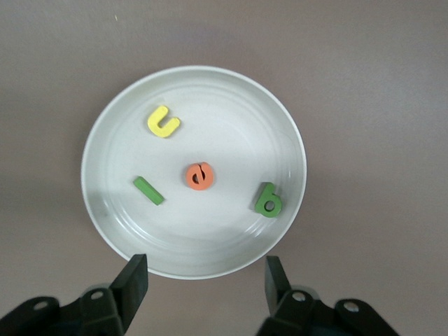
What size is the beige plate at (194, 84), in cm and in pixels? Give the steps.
Physical span ≈ 19.8 cm
Opposite edges: (81, 172), (306, 172)
Apparent span = 306 - 81 = 225 px
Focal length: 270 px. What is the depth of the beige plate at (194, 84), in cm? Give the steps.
Depth = focal length * physical span / apparent span = 270 * 19.8 / 225 = 23.8 cm
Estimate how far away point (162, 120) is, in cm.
24.0
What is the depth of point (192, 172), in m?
0.255
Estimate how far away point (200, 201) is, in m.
0.269
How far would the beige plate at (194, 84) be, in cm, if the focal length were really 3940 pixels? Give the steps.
Depth = focal length * physical span / apparent span = 3940 * 19.8 / 225 = 346.7 cm
